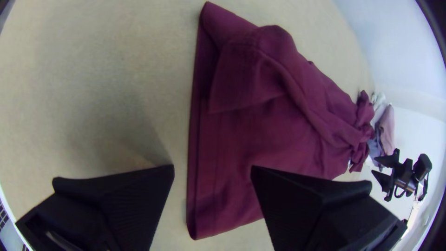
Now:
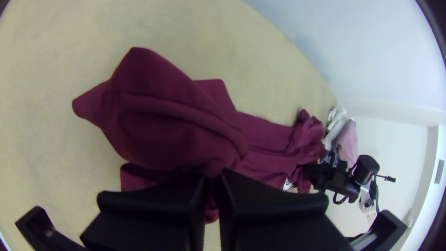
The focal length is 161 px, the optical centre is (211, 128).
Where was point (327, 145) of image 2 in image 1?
[373, 126]
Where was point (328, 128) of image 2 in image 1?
[373, 110]
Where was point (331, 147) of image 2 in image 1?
[374, 128]
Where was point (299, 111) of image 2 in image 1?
[360, 91]
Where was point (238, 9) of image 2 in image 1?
out of view
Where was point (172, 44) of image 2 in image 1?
[297, 12]
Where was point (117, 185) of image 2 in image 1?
hidden
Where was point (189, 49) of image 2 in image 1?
[307, 20]
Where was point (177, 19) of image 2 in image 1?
out of view
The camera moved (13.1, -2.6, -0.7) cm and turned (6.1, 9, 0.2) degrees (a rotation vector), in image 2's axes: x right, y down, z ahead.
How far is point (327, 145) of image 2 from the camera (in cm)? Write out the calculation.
In image 1: (373, 126)
Lens distortion: too large to triangulate
Depth ≈ 51.1 cm
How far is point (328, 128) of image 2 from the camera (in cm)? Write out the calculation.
In image 1: (373, 110)
Lens distortion: too large to triangulate
Depth ≈ 53.2 cm
